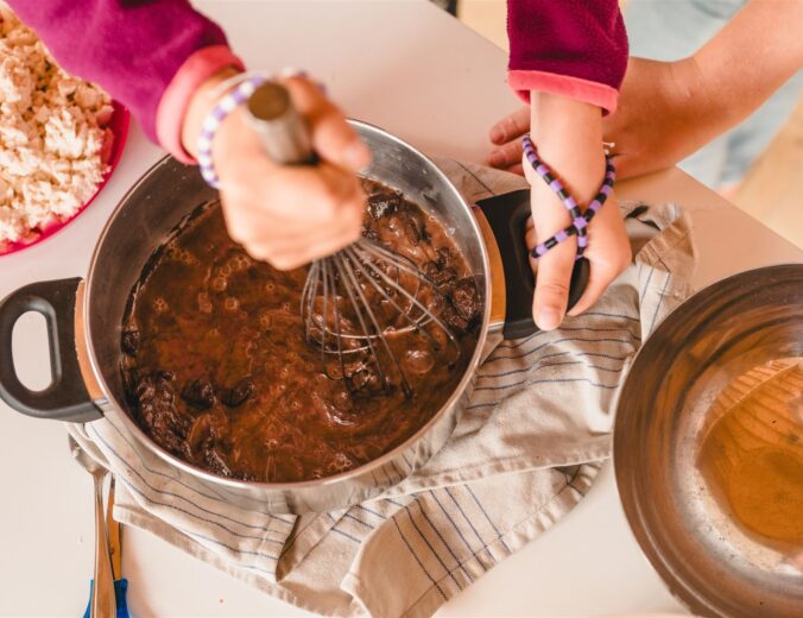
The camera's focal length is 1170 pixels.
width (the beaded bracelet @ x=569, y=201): 63 millimeters
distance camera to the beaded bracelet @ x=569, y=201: 560 millimeters
